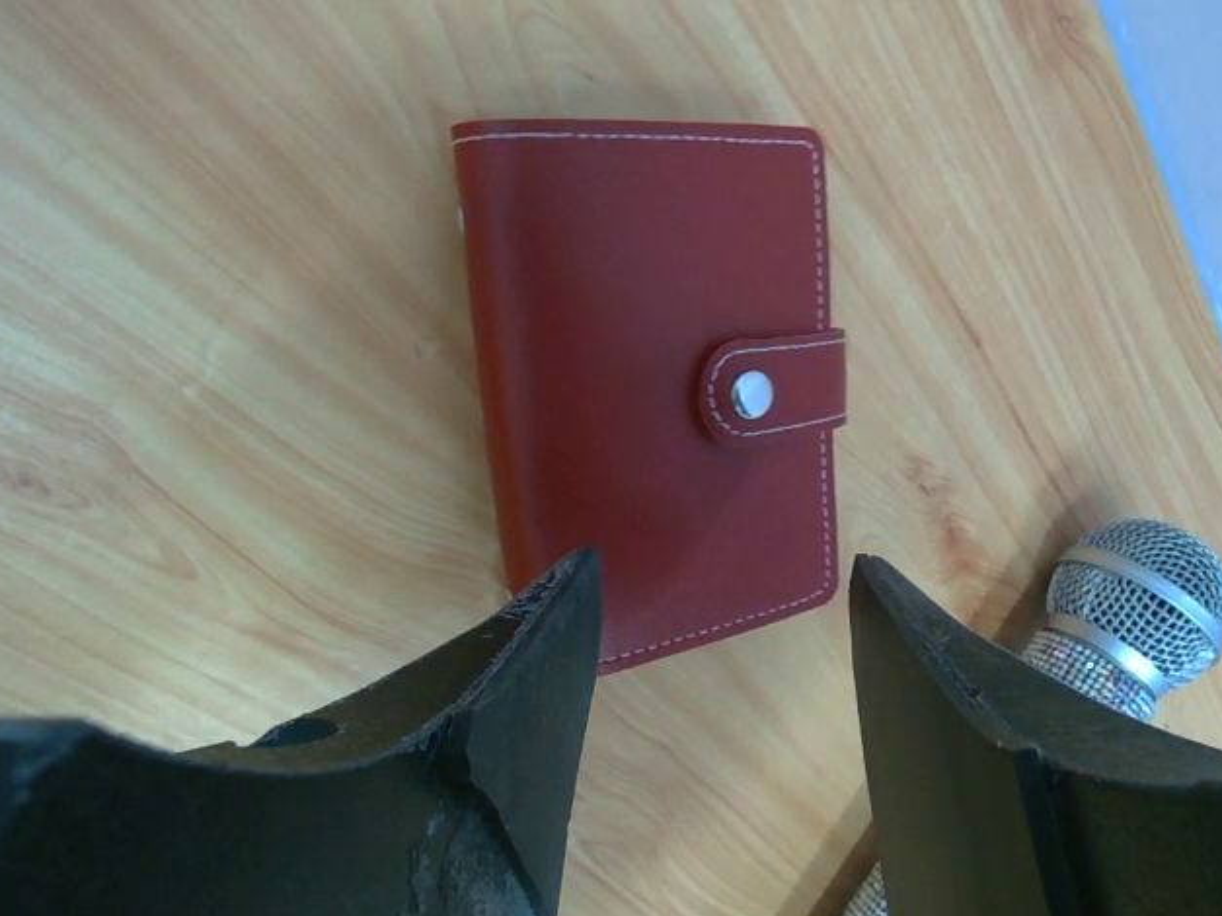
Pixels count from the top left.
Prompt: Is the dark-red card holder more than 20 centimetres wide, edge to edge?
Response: No

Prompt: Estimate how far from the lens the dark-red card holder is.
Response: The depth is 16.2 centimetres.

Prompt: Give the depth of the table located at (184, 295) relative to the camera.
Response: Depth: 13.6 centimetres.

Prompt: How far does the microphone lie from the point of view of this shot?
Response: Estimated at 23.3 centimetres.

